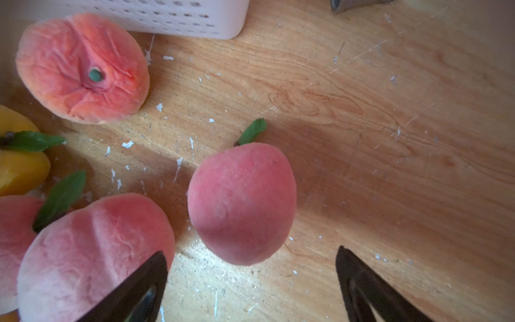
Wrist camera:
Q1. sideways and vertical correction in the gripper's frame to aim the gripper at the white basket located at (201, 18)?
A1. To line the gripper up with the white basket located at (201, 18) in its own frame, it should move 3.5 cm left and 11.1 cm up.

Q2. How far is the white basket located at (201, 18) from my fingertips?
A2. Straight-line range from the fingertips to the white basket located at (201, 18): 14.3 cm.

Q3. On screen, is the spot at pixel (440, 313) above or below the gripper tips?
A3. In the picture, the spot at pixel (440, 313) is below the gripper tips.

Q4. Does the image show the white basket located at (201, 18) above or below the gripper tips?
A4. In the image, the white basket located at (201, 18) is above the gripper tips.

